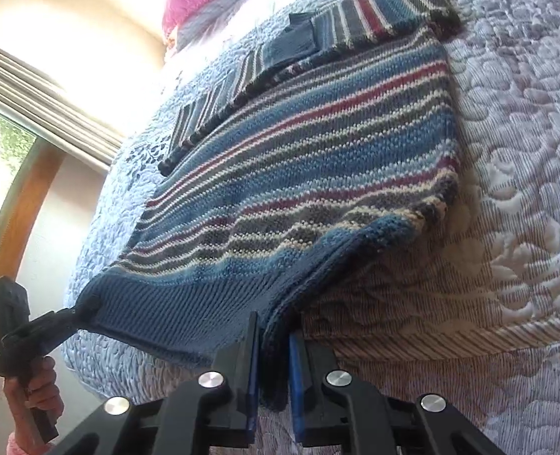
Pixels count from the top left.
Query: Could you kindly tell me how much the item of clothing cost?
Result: I'm sorry, but I can't tell its price from the photo.
Query: Could you estimate how far the point at 41,241 is from the camera?
Result: approximately 1179 mm
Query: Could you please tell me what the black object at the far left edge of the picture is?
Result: A robotic gripper or hand-held tool
Query: closer to camera: the point at 41,422 or the point at 189,163?
Result: the point at 41,422
Query: What's the camera depth reading for the point at 403,300?
Result: approximately 175 mm
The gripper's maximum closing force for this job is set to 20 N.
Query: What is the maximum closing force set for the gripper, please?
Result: It is 20 N.
Query: Depth to the point at 453,339, please.
Result: approximately 147 mm
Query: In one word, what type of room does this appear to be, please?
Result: Bedroom
